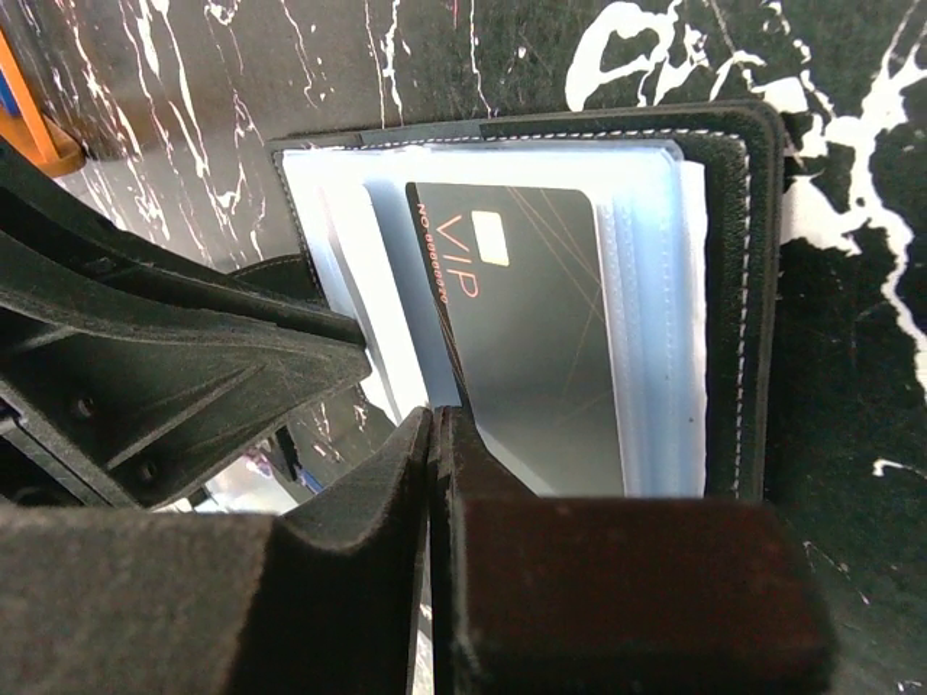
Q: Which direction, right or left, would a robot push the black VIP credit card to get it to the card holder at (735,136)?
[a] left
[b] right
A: [b]
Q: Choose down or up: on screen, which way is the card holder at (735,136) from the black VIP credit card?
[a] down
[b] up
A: [b]
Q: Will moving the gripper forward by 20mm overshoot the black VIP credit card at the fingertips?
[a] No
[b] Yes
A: [b]
